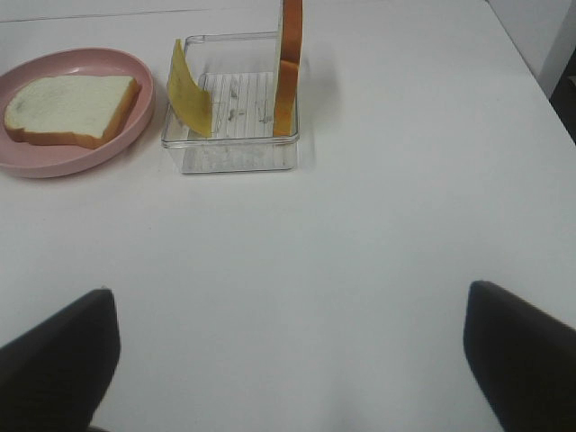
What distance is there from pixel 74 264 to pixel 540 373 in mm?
394

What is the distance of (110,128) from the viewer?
0.490 m

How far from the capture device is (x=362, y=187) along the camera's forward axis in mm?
439

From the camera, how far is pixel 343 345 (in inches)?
13.40

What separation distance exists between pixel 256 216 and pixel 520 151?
27.3cm

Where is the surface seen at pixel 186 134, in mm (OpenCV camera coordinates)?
(-109, -71, 484)

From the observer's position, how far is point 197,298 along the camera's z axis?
37.3 centimetres

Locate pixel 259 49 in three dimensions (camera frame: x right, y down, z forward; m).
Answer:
(-0.035, -0.186, 0.557)

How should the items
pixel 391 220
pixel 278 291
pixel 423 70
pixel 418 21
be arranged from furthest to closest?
pixel 418 21 > pixel 423 70 > pixel 391 220 > pixel 278 291

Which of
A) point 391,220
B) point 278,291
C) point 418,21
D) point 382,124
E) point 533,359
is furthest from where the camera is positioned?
point 418,21

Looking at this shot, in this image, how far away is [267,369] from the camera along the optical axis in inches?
13.08

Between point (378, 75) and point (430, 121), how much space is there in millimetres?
99

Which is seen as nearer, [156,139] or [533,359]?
[533,359]

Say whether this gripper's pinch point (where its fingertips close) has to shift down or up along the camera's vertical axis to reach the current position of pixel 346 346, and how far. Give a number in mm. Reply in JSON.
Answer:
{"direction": "down", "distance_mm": 79}

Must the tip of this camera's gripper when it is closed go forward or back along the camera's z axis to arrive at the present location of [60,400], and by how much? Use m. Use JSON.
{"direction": "back", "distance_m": 0.028}

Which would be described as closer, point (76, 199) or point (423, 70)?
point (76, 199)

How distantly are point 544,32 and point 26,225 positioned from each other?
572mm

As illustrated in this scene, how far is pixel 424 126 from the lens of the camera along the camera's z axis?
1.601 ft

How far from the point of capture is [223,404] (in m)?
0.319

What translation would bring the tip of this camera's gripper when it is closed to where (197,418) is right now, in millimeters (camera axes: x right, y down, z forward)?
(-63, 119, 194)

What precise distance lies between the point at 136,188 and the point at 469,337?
1.300 ft

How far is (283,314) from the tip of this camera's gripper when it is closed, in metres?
0.246

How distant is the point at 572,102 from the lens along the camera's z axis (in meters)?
0.508

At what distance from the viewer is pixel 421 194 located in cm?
42.8

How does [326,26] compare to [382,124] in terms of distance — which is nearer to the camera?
[382,124]

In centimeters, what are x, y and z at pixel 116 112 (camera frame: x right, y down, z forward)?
(-19.1, -9.8, 50.3)

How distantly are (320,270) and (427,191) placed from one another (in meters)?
0.134
